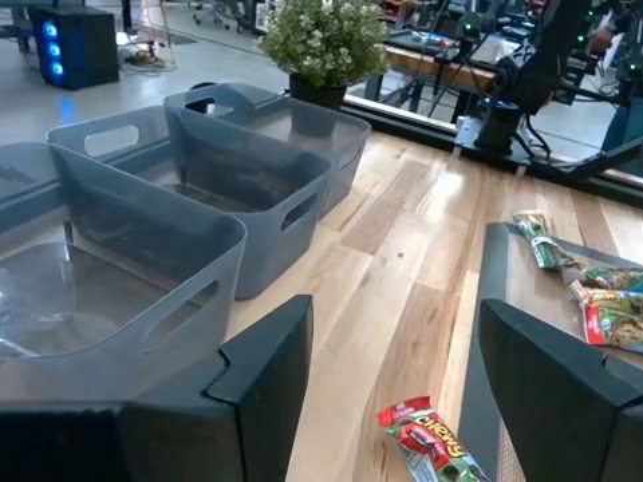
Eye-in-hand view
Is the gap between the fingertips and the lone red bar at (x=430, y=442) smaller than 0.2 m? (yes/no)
yes
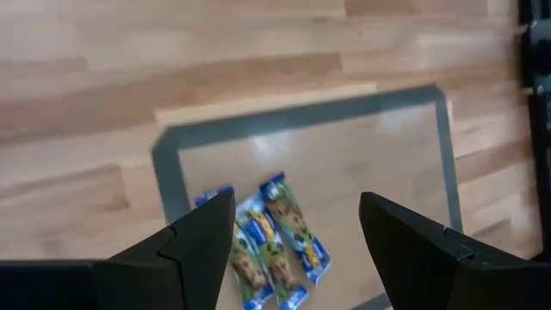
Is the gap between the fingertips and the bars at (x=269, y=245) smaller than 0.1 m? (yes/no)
no
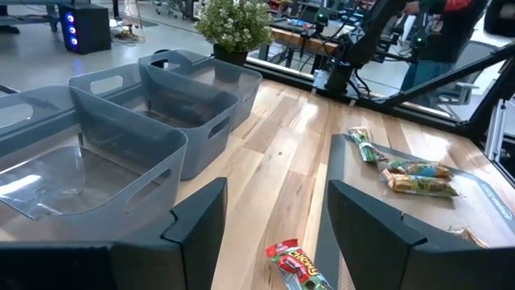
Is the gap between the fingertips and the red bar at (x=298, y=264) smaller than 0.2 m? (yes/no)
yes
